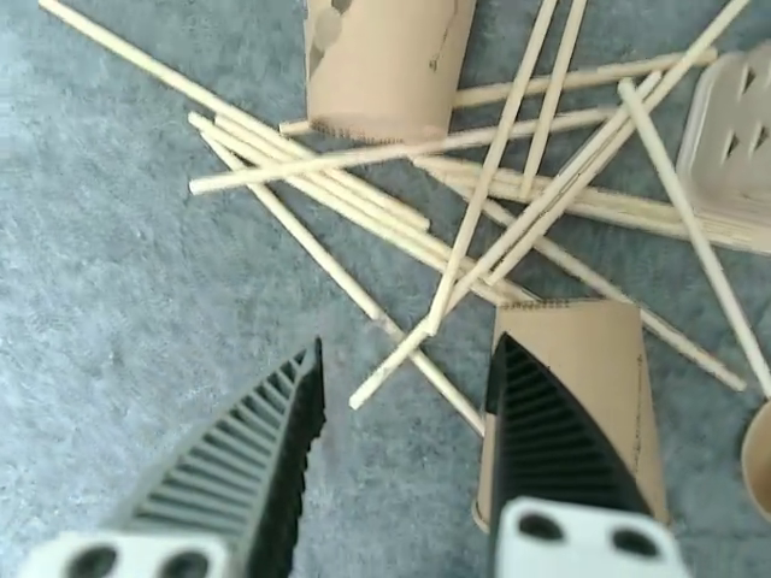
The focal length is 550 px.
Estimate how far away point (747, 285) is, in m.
0.23
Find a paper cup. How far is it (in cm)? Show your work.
Location: (383, 59)
Edges: (306, 71), (459, 71)
Size in pixels = 459 - 306 = 153 px
Physical size ≈ 5.1 cm
Depth = focal length * physical size / size in pixels = 550 * 5.1 / 153 = 18.3 cm
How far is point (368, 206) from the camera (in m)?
0.22
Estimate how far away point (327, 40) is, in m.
0.17
